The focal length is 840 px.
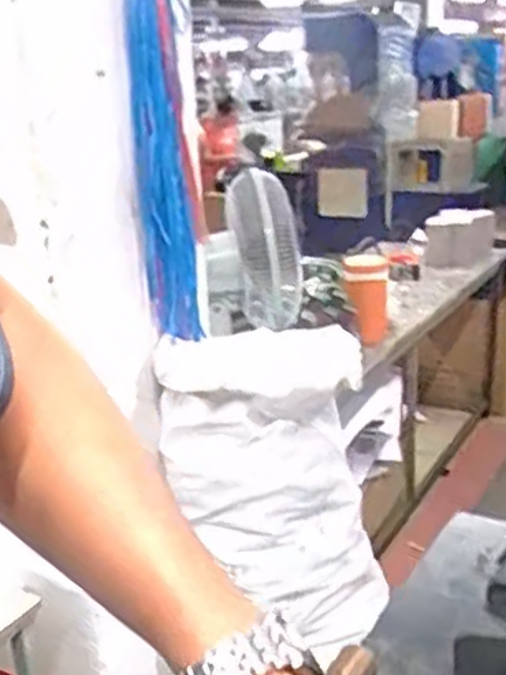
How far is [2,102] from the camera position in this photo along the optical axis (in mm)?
1388

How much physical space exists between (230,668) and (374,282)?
202.1 cm

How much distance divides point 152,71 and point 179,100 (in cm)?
7.1

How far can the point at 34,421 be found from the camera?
1.305ft

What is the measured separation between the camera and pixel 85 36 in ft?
4.258

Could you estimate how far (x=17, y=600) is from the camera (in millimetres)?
1292

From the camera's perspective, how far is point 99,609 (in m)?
1.493

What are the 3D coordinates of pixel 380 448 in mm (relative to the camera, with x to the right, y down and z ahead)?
(376, 327, 2467)

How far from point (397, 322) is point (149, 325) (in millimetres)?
1211

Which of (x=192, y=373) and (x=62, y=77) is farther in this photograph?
(x=192, y=373)

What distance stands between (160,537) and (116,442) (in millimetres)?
54

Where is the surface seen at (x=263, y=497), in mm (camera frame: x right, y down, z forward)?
(18, 281, 1465)

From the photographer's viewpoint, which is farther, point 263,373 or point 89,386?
point 263,373

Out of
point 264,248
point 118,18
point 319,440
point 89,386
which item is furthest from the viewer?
point 264,248

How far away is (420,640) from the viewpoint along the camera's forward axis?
714 millimetres

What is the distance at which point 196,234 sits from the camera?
5.075ft

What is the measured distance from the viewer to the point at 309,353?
5.166 feet

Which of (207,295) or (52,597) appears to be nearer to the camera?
(52,597)

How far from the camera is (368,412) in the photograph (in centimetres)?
235.6

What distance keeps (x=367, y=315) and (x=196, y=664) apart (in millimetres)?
2071

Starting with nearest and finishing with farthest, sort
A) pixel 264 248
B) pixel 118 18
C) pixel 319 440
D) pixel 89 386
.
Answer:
pixel 89 386 < pixel 118 18 < pixel 319 440 < pixel 264 248

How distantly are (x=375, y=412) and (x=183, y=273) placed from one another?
1.036 meters

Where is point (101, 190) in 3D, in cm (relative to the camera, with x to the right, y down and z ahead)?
(-25.6, -24.6, 143.5)
